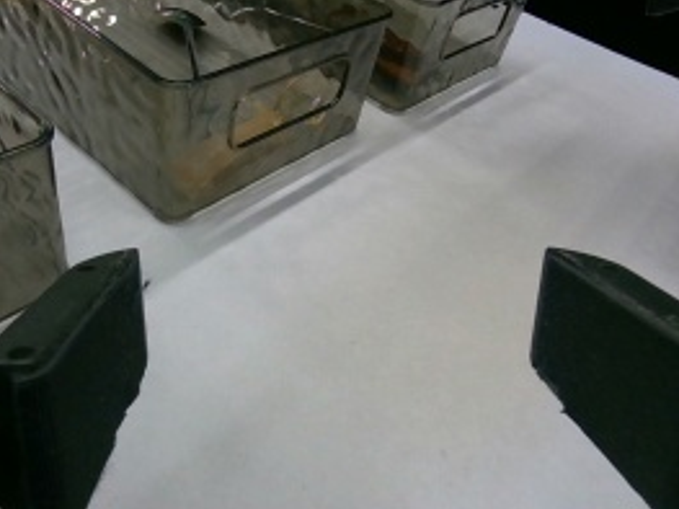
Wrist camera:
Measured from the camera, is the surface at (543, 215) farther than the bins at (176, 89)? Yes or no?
yes
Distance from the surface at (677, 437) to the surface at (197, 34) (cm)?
40.1
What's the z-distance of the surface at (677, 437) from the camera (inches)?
2.9
